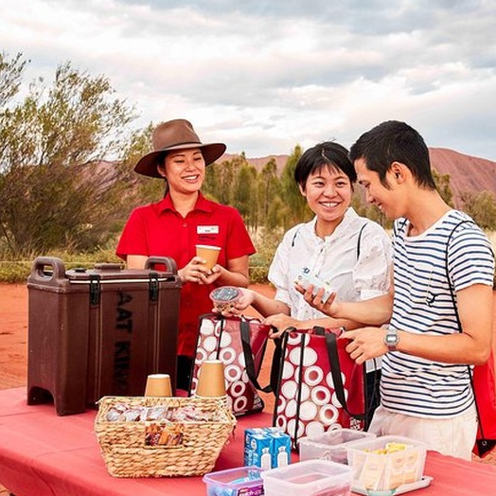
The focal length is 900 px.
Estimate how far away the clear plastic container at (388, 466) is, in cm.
208.2
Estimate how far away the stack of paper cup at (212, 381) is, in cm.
259.8
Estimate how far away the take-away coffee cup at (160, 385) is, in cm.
265.8
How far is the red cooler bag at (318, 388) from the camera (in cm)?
235.5
